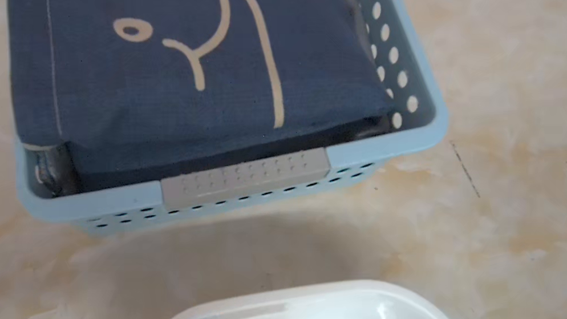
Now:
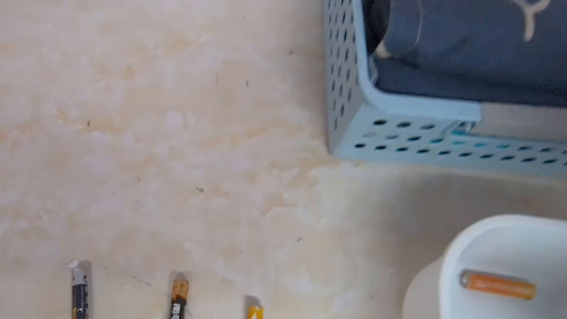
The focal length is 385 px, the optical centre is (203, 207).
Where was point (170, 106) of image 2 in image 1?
out of view
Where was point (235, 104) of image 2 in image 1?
out of view
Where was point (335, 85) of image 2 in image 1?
hidden
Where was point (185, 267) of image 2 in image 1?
out of view
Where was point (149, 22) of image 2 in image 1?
out of view
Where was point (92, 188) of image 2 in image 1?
out of view
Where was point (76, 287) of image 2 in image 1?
out of view
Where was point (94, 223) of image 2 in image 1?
out of view
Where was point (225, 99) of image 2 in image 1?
out of view
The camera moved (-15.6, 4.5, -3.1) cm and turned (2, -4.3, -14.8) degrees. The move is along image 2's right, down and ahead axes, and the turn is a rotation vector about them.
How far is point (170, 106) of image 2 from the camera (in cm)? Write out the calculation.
Match in image 1: out of view, so can't triangulate
Depth ~ 30.5 cm
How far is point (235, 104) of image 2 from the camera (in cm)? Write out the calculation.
Match in image 1: out of view, so can't triangulate
Depth ~ 30.7 cm
